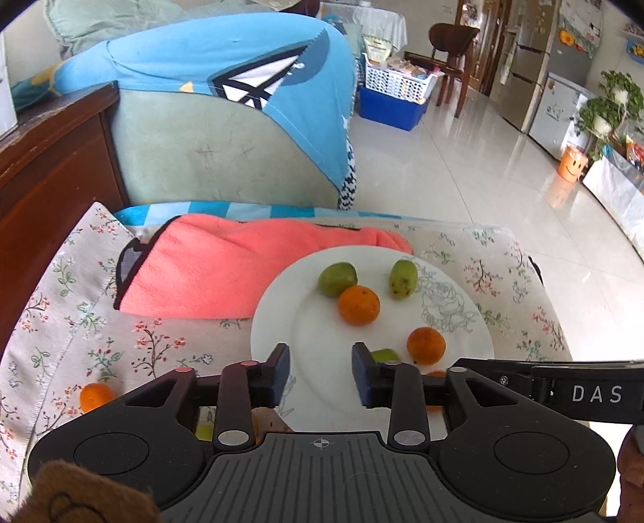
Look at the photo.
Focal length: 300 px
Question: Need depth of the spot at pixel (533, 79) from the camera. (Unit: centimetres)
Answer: ~182.8 cm.

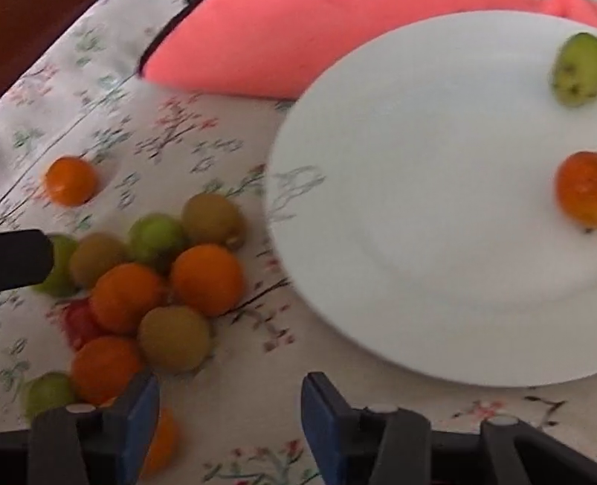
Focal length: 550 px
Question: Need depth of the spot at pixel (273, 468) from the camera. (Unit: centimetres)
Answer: ~18.8 cm.

